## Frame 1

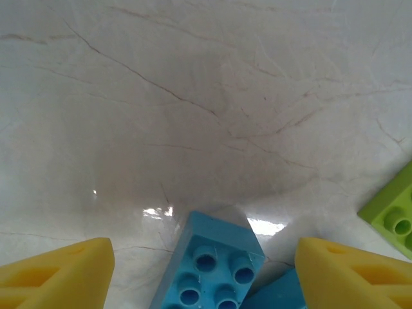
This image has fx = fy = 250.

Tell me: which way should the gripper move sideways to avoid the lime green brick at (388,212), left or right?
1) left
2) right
1) left
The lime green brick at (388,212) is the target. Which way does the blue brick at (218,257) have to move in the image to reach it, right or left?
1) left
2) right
2) right
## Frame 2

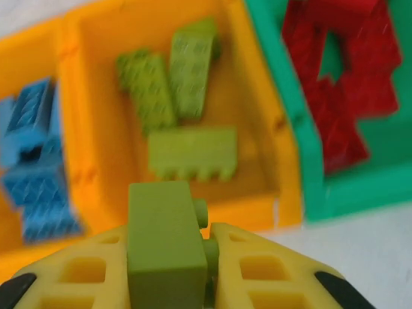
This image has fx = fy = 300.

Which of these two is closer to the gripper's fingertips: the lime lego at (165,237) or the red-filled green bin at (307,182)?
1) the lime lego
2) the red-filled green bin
1) the lime lego
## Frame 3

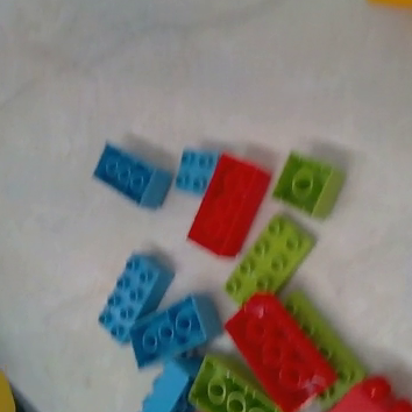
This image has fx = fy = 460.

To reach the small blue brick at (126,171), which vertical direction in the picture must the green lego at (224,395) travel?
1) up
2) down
1) up
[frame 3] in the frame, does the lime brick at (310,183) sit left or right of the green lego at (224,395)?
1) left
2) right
2) right
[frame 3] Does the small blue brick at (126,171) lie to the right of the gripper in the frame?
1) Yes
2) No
2) No
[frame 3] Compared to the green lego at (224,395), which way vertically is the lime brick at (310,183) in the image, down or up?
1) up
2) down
1) up
